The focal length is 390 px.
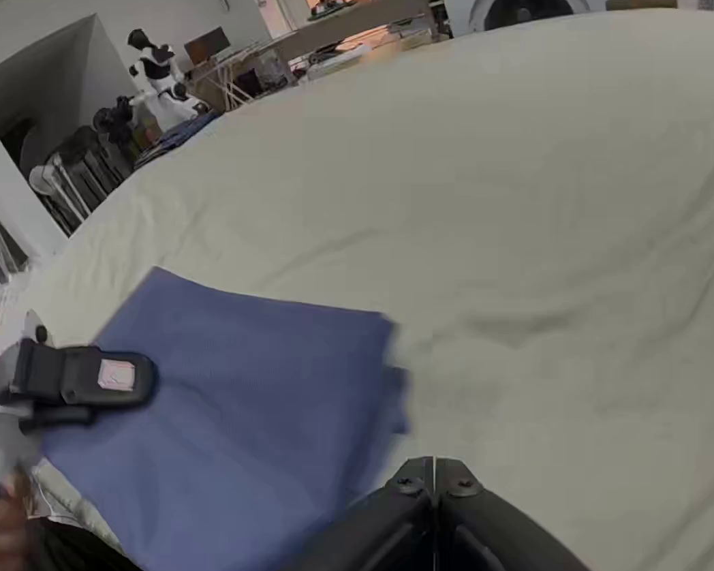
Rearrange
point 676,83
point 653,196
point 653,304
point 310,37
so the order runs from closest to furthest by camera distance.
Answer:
point 653,304 → point 653,196 → point 676,83 → point 310,37

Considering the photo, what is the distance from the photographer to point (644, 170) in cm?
22.5

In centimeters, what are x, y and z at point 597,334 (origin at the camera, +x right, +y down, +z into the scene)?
(11.6, 2.4, 16.1)

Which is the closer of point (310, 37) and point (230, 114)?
point (230, 114)

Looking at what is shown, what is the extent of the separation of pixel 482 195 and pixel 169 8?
634.1 cm

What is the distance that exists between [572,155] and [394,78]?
20.27 inches

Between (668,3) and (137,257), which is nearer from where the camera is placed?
(137,257)

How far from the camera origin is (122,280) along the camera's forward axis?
47.7 cm

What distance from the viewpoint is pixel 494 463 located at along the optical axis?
14.5 cm

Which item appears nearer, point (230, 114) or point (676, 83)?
point (676, 83)

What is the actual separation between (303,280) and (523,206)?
0.554ft

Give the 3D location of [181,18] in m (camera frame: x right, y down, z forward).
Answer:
(-2.765, -3.827, 4.518)

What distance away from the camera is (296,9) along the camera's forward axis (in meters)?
5.39

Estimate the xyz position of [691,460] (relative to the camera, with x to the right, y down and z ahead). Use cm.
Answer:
(12.8, 7.1, 10.1)

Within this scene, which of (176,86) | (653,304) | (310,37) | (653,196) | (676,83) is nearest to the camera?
(653,304)

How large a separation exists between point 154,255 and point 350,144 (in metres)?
0.29

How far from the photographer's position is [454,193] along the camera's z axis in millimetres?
294

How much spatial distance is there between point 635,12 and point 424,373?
3.533 ft

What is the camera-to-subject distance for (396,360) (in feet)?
0.67

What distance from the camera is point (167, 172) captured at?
0.88 meters

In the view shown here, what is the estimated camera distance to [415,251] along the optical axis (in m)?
0.26

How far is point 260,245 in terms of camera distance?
361 millimetres

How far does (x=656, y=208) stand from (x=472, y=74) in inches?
17.51
